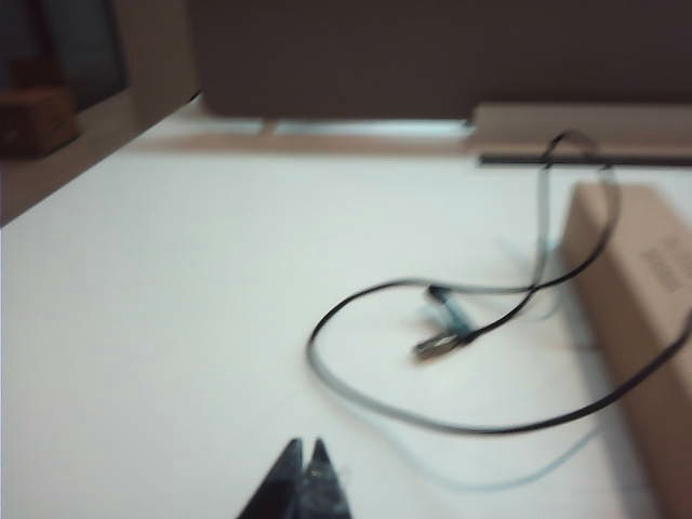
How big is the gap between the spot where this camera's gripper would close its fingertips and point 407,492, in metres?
0.177

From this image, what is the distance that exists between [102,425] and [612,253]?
334mm

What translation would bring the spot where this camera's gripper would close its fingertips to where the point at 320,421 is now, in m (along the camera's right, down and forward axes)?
(-0.011, 0.056, 0.194)

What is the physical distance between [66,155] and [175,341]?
2.896m

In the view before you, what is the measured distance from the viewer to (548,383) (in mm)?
311

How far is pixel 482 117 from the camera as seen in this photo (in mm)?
708

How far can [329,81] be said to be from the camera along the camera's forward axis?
739 mm

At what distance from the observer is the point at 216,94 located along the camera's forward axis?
76.5cm

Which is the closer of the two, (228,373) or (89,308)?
(228,373)

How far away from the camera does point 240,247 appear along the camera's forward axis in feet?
1.537

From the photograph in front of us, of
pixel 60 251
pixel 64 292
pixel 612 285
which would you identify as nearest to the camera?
pixel 612 285

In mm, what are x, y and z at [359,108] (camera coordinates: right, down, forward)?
(7, -234, 756)

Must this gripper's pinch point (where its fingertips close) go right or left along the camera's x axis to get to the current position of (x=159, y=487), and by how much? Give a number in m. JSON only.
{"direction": "left", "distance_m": 0.092}

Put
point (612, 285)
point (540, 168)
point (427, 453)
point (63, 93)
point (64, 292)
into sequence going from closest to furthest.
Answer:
point (427, 453), point (612, 285), point (64, 292), point (540, 168), point (63, 93)

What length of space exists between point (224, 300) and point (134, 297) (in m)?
0.074

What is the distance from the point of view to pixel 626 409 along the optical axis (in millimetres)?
284

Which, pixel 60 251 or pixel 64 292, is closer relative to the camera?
pixel 64 292

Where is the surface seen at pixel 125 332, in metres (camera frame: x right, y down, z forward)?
(-0.168, 0.053, 0.362)

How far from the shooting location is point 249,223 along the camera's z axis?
51.2cm

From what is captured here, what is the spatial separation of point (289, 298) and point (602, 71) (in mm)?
585

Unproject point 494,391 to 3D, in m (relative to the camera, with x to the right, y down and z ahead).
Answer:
(0.087, 0.082, 0.306)

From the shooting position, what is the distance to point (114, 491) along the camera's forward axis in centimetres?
25.3

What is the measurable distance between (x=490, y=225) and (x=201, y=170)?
380 millimetres

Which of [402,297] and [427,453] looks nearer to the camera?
[427,453]

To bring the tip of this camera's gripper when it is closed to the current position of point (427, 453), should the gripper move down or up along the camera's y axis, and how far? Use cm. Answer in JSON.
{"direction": "down", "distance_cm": 6.7}

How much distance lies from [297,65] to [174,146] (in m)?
0.220

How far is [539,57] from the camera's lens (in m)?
0.695
